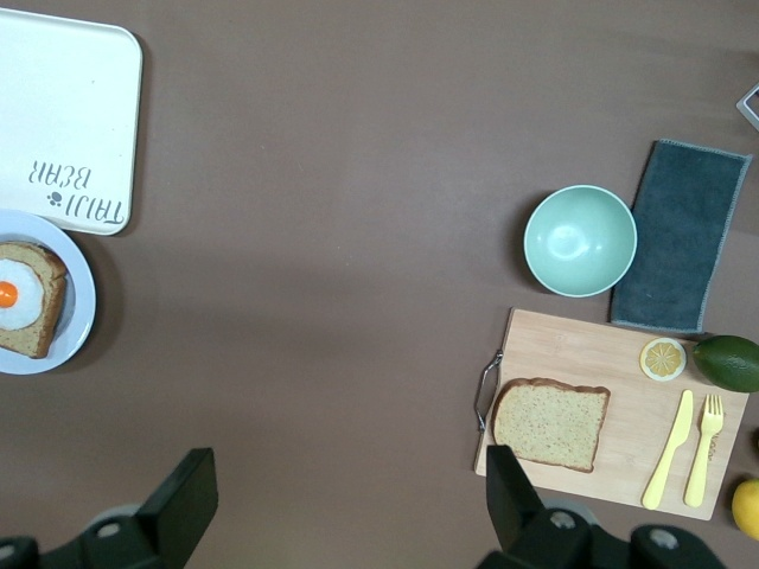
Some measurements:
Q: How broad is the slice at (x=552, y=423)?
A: I'd put it at 14.6 centimeters.
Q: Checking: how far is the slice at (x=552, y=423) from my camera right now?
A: 61.2 centimeters.
